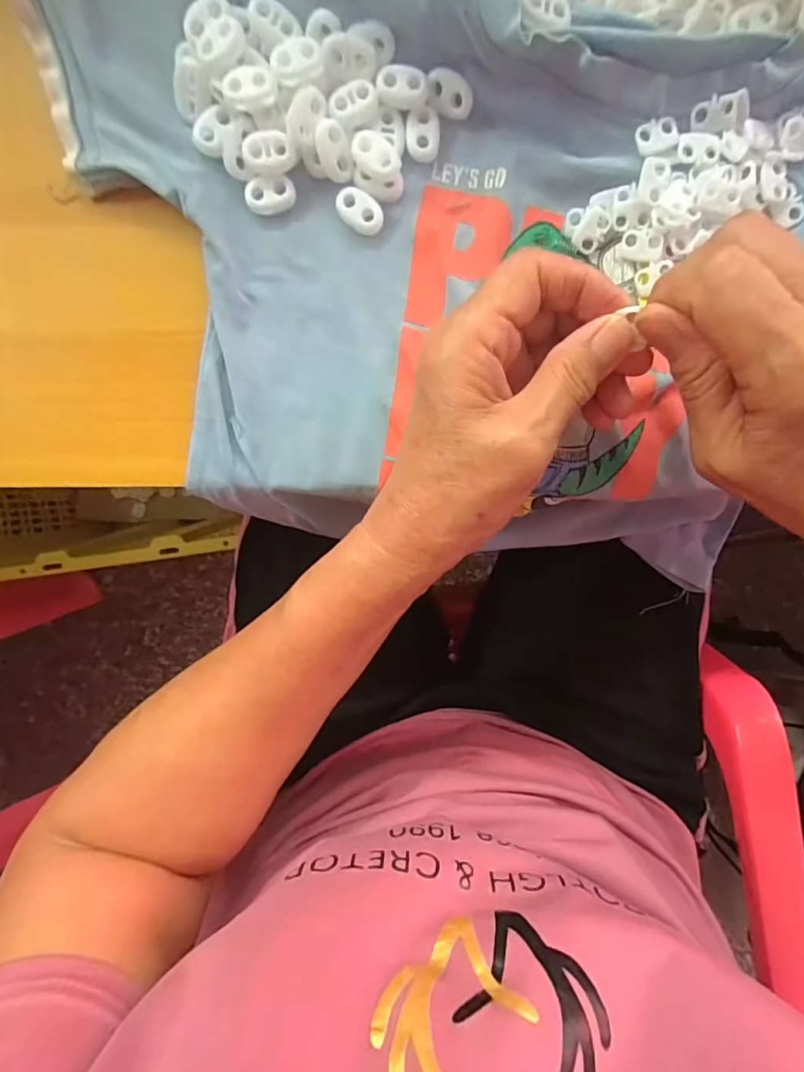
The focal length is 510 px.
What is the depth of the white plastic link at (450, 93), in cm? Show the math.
Opposite edges: (449, 69), (450, 119)
True size ≈ 2.2 cm
Size in pixels = sqrt((450 - 449)^2 + (119 - 69)^2) = 50 px
Distance = focal length * true size / size in pixels = 510 * 2.2 / 50 = 22.4 cm
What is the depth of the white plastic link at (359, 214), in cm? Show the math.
Opposite edges: (338, 193), (381, 228)
True size ≈ 2.5 cm
Size in pixels = sqrt((381 - 338)^2 + (228 - 193)^2) = 55 px
Distance = focal length * true size / size in pixels = 510 * 2.5 / 55 = 23.2 cm
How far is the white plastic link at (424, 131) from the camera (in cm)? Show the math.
Opposite edges: (424, 106), (424, 163)
True size ≈ 2.5 cm
Size in pixels = 163 - 106 = 57 px
Distance = focal length * true size / size in pixels = 510 * 2.5 / 57 = 22.4 cm
